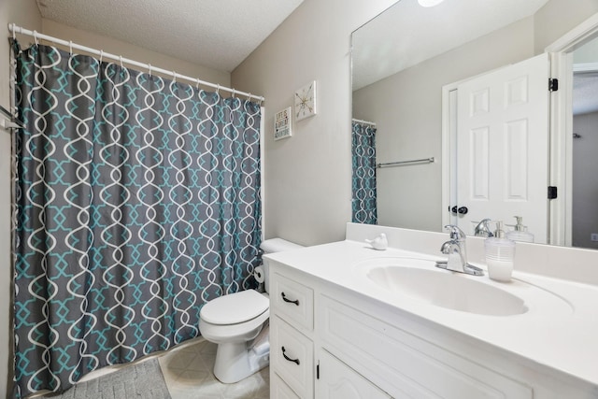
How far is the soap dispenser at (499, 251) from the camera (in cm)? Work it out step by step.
Endpoints: (499, 221), (499, 281)
True span: about 18.3 cm
Apparent span = 281 - 221 = 60 px
Focal length: about 240 px
Depth = focal length * true span / apparent span = 240 * 18.3 / 60 = 73.2 cm
